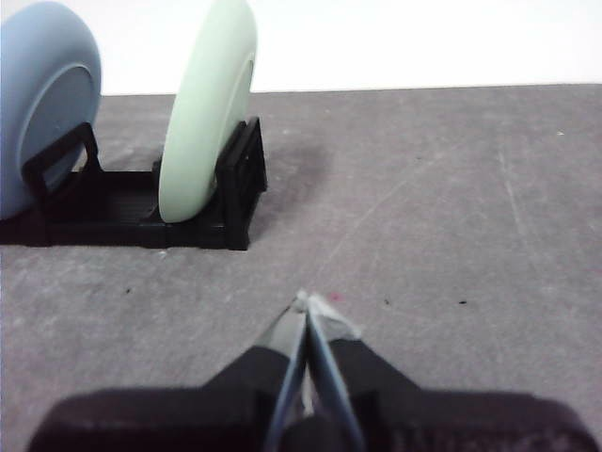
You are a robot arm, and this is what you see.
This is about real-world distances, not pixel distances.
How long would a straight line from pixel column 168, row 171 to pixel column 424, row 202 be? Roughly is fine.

Approx. 242mm

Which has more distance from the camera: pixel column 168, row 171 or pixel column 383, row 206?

Pixel column 383, row 206

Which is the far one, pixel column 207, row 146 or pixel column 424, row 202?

Pixel column 424, row 202

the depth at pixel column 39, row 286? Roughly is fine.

Approx. 336mm

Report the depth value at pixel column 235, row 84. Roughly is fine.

Approx. 307mm

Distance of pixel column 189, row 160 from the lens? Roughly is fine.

Approx. 288mm

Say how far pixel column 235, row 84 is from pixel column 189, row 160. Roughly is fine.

Approx. 67mm

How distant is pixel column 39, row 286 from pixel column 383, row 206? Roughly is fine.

Approx. 302mm

